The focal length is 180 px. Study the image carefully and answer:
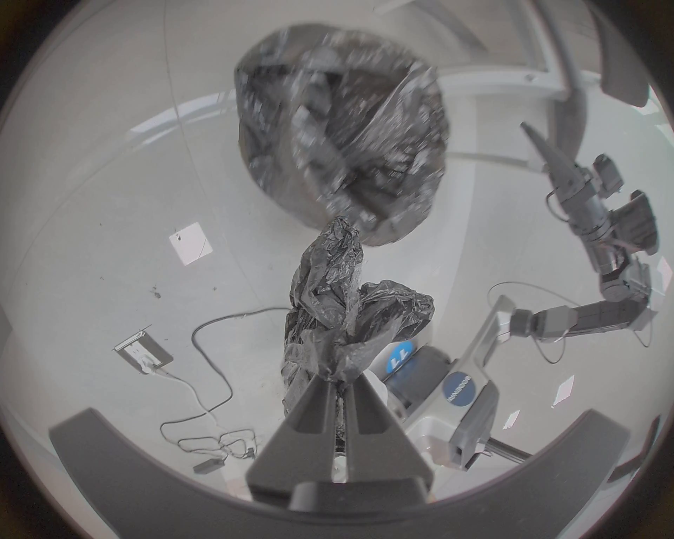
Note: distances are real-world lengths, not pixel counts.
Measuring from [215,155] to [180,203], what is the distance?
4.07 inches

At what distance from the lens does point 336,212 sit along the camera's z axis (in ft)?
0.519

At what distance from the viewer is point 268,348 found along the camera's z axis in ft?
1.655

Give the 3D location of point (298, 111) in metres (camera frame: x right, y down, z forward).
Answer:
(-0.026, -0.108, 0.098)

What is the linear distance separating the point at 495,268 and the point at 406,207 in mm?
1251

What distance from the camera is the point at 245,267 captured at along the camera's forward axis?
1.222 feet

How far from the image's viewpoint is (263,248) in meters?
0.379

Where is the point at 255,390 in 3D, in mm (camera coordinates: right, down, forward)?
(-292, 439, 550)

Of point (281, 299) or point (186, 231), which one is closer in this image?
point (186, 231)

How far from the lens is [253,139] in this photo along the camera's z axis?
4.66 inches

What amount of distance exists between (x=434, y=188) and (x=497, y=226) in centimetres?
107.2

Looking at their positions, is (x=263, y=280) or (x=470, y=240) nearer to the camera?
(x=263, y=280)

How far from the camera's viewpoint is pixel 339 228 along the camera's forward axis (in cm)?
10.5

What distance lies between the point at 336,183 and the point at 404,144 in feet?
0.418

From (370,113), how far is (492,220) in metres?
1.176

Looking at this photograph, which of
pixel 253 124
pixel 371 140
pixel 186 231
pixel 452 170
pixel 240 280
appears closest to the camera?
pixel 253 124

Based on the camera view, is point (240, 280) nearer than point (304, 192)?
No

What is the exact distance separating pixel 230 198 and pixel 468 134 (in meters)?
1.106

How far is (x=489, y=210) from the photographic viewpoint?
866 mm

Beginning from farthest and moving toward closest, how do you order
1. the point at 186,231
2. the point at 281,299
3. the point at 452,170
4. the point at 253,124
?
1. the point at 452,170
2. the point at 281,299
3. the point at 186,231
4. the point at 253,124

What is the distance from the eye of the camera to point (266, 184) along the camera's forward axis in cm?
14.8

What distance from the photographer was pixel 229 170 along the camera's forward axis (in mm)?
276

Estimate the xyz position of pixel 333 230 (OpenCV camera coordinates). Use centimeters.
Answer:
(-0.2, -2.3, 10.4)
